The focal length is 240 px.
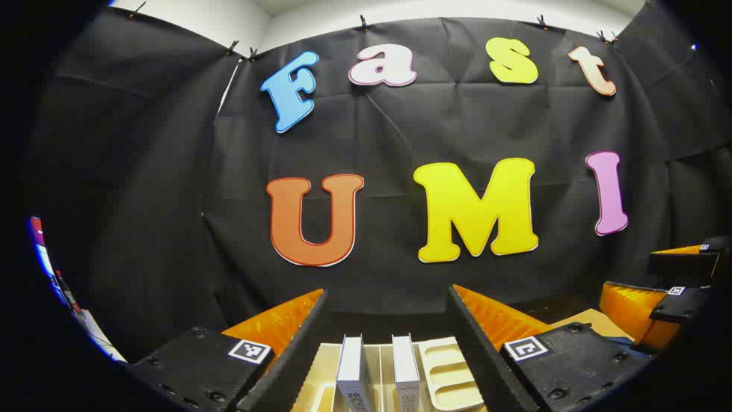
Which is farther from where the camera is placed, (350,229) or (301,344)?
(350,229)

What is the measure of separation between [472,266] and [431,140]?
41.8 centimetres

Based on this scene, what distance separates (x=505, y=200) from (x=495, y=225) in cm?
8.3

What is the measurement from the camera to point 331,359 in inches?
16.32

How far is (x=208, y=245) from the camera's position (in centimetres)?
71.1

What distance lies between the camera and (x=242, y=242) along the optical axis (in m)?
0.69

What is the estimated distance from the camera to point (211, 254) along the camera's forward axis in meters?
0.71

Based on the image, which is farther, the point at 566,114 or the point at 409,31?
the point at 409,31

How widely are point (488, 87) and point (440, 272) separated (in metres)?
0.68

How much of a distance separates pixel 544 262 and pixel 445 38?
1.00m

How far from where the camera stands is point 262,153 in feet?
2.39

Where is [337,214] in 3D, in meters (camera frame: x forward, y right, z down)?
(0.640, -0.078, 0.026)

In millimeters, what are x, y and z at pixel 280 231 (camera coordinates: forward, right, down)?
(668, -253, 88)

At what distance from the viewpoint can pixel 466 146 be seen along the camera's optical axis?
602 mm

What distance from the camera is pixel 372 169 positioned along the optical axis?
0.64 m

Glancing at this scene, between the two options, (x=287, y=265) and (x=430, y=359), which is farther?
(x=287, y=265)

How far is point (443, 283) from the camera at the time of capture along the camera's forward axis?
23.54 inches
